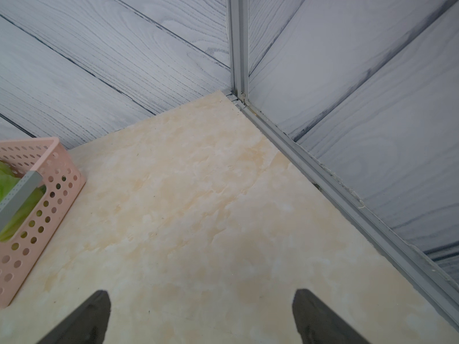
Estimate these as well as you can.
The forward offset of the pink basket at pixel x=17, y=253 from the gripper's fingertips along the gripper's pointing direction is 100 millimeters.
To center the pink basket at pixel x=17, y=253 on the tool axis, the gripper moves 215 millimeters to the left and 85 millimeters down.
